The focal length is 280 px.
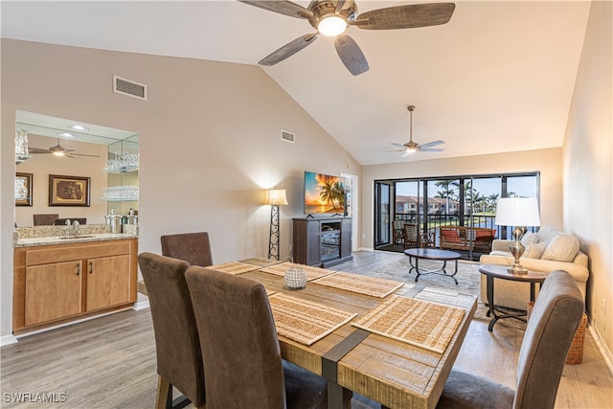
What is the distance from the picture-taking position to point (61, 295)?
9.40ft

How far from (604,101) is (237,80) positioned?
445 cm

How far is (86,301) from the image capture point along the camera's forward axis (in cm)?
303

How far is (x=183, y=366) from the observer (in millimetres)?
1412

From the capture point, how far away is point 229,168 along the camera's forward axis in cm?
448

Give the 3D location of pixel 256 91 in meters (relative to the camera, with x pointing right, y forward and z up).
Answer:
(-0.87, 4.91, 1.96)

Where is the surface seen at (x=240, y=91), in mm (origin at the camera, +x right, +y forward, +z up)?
(-1075, 4645, 1852)

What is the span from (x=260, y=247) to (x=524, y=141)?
5593mm

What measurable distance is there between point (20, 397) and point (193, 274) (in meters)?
1.91

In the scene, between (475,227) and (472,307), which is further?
(475,227)

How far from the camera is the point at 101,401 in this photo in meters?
1.85

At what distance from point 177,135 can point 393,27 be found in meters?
2.97

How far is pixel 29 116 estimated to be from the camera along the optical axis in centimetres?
282

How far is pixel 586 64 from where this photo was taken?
3268 millimetres

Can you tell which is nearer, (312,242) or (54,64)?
(54,64)

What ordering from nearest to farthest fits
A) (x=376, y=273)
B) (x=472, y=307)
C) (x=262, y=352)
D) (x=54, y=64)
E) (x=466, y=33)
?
(x=262, y=352) < (x=472, y=307) < (x=54, y=64) < (x=466, y=33) < (x=376, y=273)

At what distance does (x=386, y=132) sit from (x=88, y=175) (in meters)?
5.37

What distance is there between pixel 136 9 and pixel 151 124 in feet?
4.26

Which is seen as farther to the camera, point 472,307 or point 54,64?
point 54,64

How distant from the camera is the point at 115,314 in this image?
3.25 metres

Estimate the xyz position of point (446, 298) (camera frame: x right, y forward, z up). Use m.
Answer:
(0.81, 1.64, -0.54)

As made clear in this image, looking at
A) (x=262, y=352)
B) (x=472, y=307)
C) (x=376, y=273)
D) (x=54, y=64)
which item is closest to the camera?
(x=262, y=352)

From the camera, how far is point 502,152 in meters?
6.18
